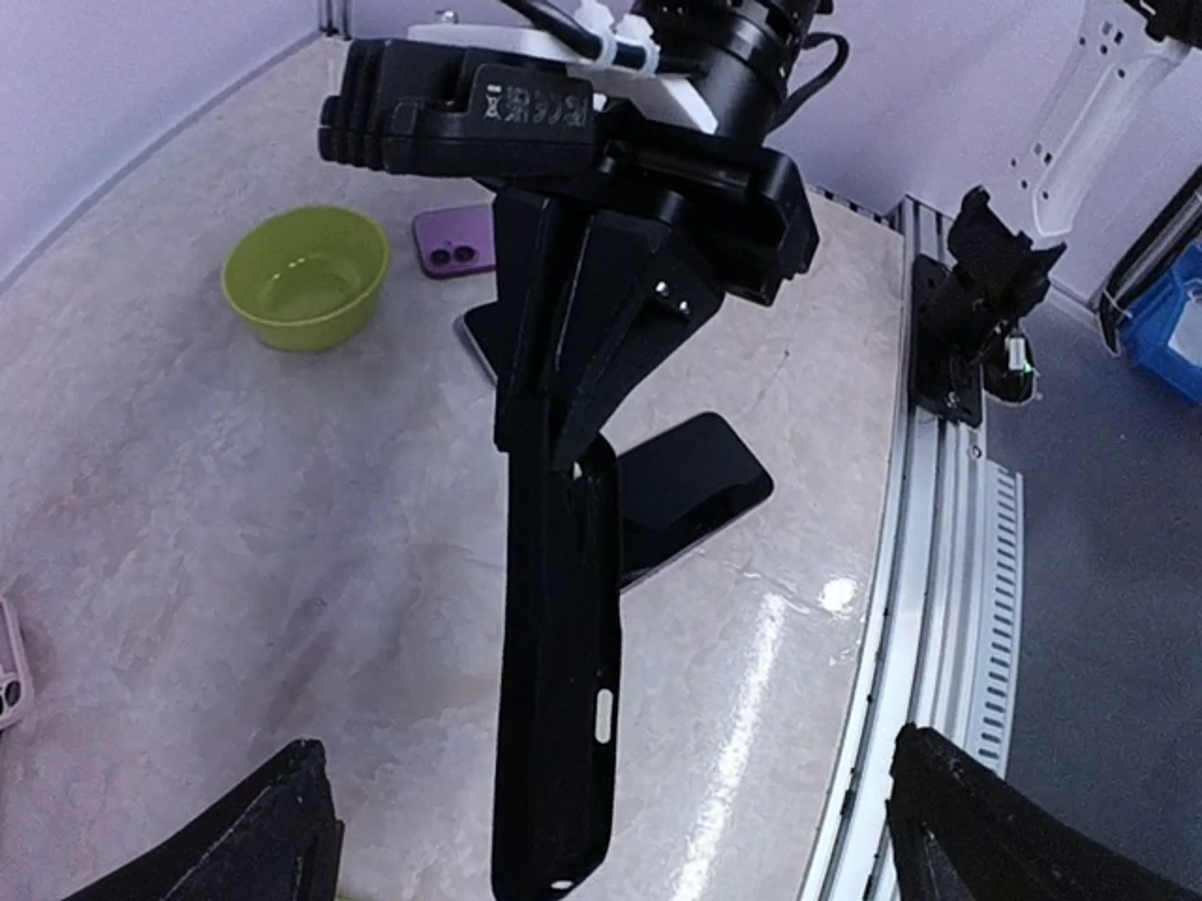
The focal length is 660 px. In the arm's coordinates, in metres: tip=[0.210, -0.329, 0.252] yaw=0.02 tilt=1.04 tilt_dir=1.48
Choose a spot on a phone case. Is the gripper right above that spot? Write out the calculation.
Phone case: pixel (558, 695)
Where the gripper would land: (555, 803)
Error right in the picture ≈ 0.000 m
Error up in the picture ≈ 0.030 m
Picture right, in the arm's axes = (cos(yaw), sin(yaw)) = (cos(0.02), sin(0.02)) = (1.000, 0.020)
Picture up, in the arm's axes = (-sin(yaw), cos(yaw)) = (-0.020, 1.000)
Move = error right × picture right + error up × picture up = 0.000 × (1.000, 0.020) + 0.030 × (-0.020, 1.000) = (-0.001, 0.030) m
Goal = tip + move = (0.210, -0.329) + (-0.001, 0.030) = (0.209, -0.299) m
Length of the move = √((-0.001)² + 0.030²) = 0.030 m
Lined up (within 0.02 m)? 0.030 ≥ 0.02, so no
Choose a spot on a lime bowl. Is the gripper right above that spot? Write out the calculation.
Lime bowl: pixel (307, 276)
Where the gripper would land: (555, 803)
Error right in the picture ≈ -0.170 m
Error up in the picture ≈ 0.329 m
Picture right, in the arm's axes = (cos(yaw), sin(yaw)) = (cos(0.02), sin(0.02)) = (1.000, 0.020)
Picture up, in the arm's axes = (-sin(yaw), cos(yaw)) = (-0.020, 1.000)
Move = error right × picture right + error up × picture up = -0.170 × (1.000, 0.020) + 0.329 × (-0.020, 1.000) = (-0.177, 0.326) m
Goal = tip + move = (0.210, -0.329) + (-0.177, 0.326) = (0.033, -0.003) m
Length of the move = √((-0.177)² + 0.326²) = 0.371 m
Lined up (within 0.02 m)? 0.371 ≥ 0.02, so no
